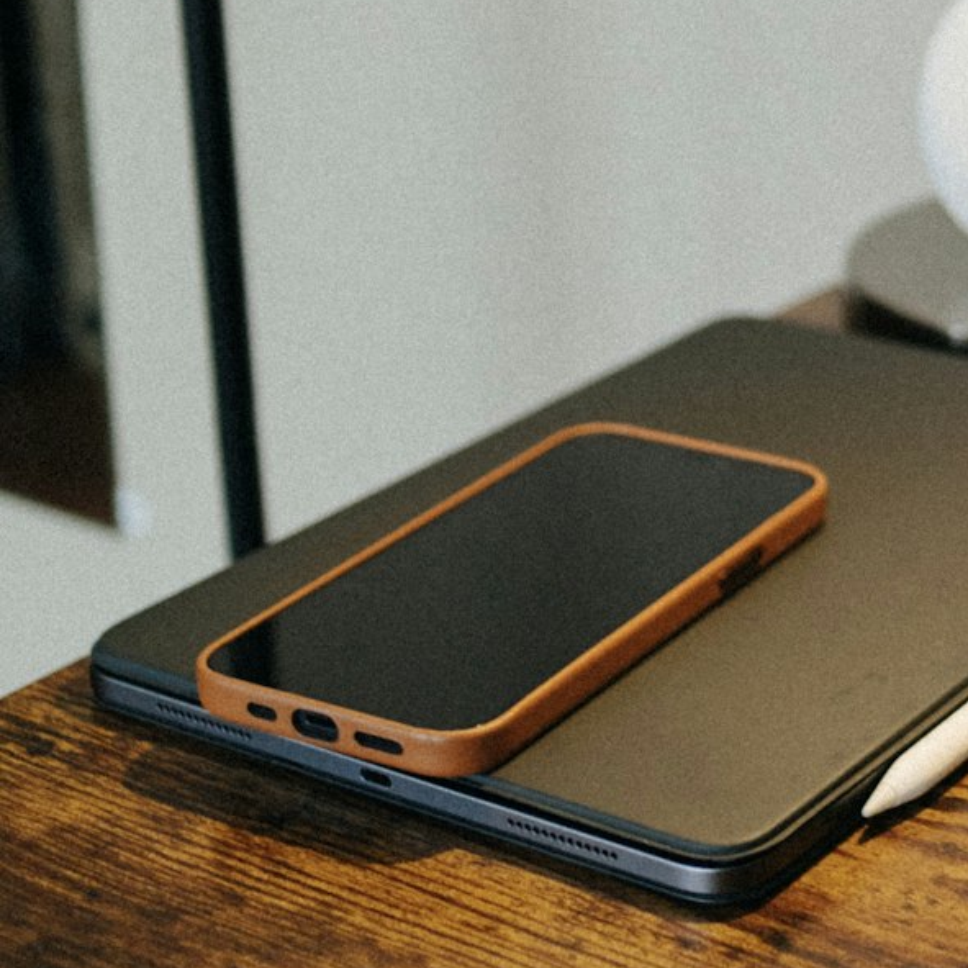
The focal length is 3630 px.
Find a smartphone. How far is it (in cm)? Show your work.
Location: (511, 598)
Opposite edges: (218, 718), (811, 464)
Apparent size = √((811 - 218)² + (718 - 464)²) = 645 px
True size ≈ 15.5 cm
Distance from the camera = focal length · true size / apparent size = 3630 · 15.5 / 645 = 87.2 cm
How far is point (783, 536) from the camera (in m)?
0.91
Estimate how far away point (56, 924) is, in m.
0.78
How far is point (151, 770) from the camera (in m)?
0.84
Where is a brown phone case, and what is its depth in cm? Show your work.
Location: (551, 688)
Opposite edges: (225, 719), (829, 493)
Apparent size = √((829 - 225)² + (719 - 493)²) = 645 px
True size ≈ 14.8 cm
Distance from the camera = focal length · true size / apparent size = 3630 · 14.8 / 645 = 83.3 cm
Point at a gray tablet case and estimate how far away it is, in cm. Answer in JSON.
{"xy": [806, 629], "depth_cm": 87.2}
